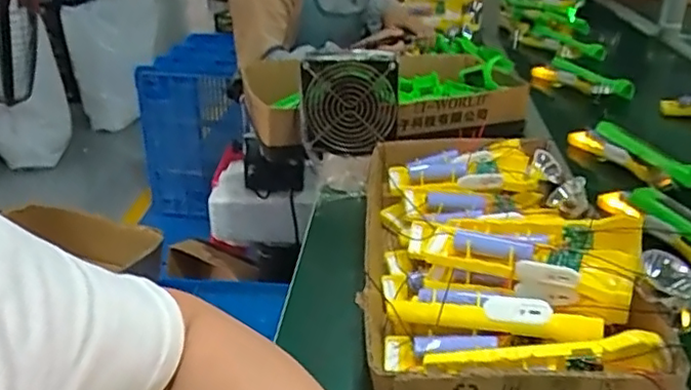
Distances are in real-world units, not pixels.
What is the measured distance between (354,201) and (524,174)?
215mm

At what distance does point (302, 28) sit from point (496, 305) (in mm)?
956

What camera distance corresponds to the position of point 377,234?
2.327 ft

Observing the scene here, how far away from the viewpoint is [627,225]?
51.9 cm

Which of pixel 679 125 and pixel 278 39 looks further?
pixel 278 39

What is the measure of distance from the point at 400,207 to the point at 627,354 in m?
0.32

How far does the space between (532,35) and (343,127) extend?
3.144 feet

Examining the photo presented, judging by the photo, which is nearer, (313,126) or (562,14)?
(313,126)

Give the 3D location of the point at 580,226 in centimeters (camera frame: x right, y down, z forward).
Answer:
(20.0, 2.7, 53.7)

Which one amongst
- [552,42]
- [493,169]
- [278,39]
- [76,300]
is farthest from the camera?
[552,42]

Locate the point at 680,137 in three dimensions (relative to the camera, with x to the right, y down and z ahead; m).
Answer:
(0.557, -0.096, 1.050)

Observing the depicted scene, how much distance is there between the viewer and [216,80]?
2.07 m

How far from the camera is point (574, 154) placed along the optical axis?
0.95 m

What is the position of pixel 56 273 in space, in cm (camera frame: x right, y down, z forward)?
(-13.6, 3.7, 29.8)

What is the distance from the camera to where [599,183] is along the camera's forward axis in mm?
921

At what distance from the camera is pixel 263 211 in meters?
1.18

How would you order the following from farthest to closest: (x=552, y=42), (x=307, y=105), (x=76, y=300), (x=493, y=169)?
(x=552, y=42) > (x=307, y=105) > (x=493, y=169) > (x=76, y=300)

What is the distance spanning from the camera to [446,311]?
1.643 ft

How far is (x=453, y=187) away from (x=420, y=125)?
0.818 ft

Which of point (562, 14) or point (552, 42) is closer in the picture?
point (552, 42)

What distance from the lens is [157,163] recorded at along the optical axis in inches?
84.42

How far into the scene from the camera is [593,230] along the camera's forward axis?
531 millimetres

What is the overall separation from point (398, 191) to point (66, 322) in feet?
1.59
